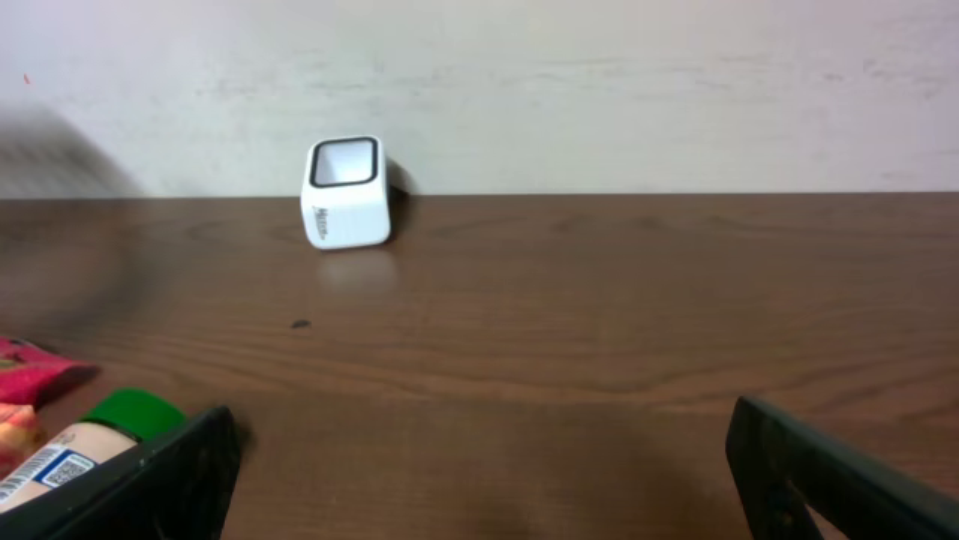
the red sachet seen at (41, 374) lateral side vs the fingertips ... left
forward gap from the jaw tips along the gripper's pointing direction to the red sachet seen at (41, 374) ... 20.7 cm
